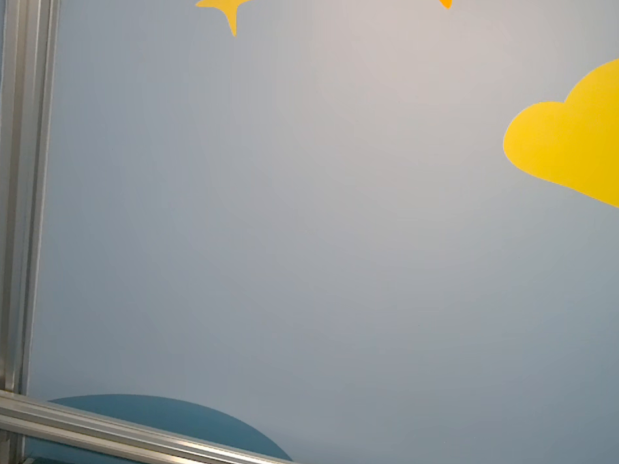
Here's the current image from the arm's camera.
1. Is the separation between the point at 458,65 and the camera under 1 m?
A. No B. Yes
B.
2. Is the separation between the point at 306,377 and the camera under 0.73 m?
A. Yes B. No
A.
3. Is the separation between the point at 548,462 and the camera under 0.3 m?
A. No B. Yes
A.
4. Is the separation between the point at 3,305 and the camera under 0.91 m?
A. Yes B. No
A.
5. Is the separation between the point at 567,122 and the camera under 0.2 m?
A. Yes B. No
B.
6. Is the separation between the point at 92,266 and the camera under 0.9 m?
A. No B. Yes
B.
